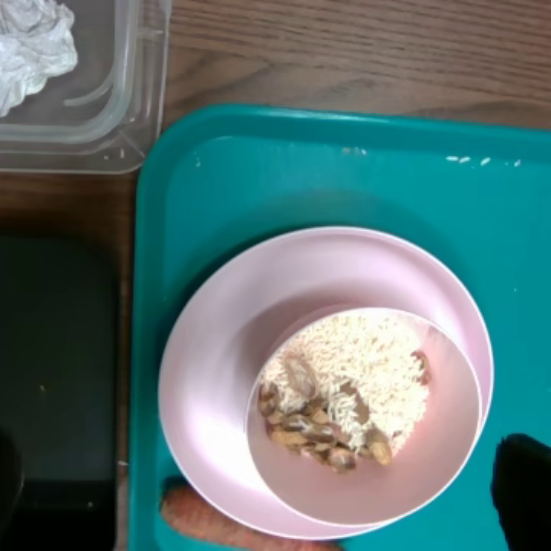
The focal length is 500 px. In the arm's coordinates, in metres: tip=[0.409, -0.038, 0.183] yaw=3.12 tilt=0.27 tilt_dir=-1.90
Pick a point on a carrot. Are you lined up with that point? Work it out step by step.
Carrot: pixel (190, 515)
Where the gripper would land: (231, 278)
Error right in the image ≈ -0.024 m
Error up in the image ≈ -0.138 m
Image right, in the arm's axes = (cos(yaw), sin(yaw)) = (cos(3.12), sin(3.12)) = (-1.000, 0.022)
Image up, in the arm's axes = (-sin(yaw), cos(yaw)) = (-0.022, -1.000)
Move = error right · image right + error up · image up = -0.024 · (-1.000, 0.022) + (-0.138) · (-0.022, -1.000) = (0.027, 0.137) m
Target = tip + move = (0.409, -0.038) + (0.027, 0.137) = (0.436, 0.099) m
Distance to move = √(0.027² + 0.137²) = 0.140 m
Lined up (within 0.02 m)? 0.140 ≥ 0.02, so no
